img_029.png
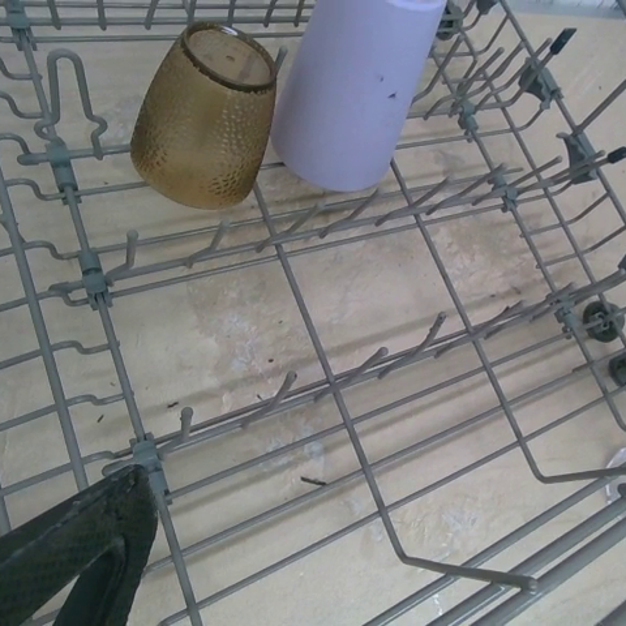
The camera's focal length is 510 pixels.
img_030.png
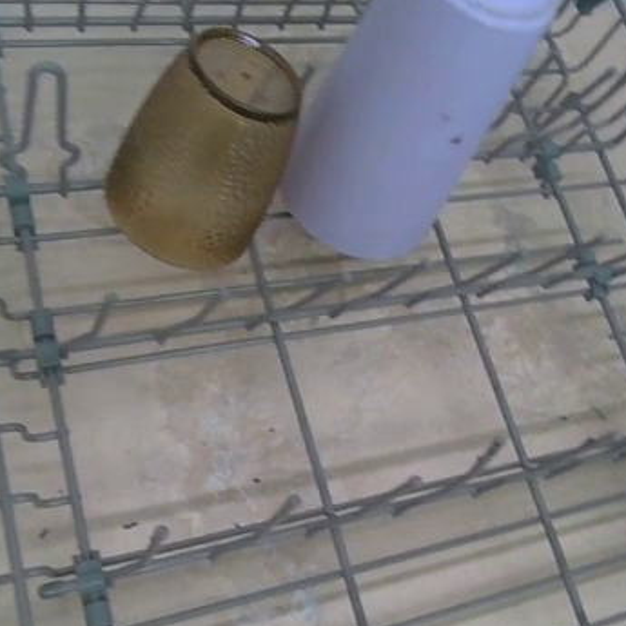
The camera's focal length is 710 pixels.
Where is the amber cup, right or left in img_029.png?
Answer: Left.
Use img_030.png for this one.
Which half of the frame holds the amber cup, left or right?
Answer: Left.
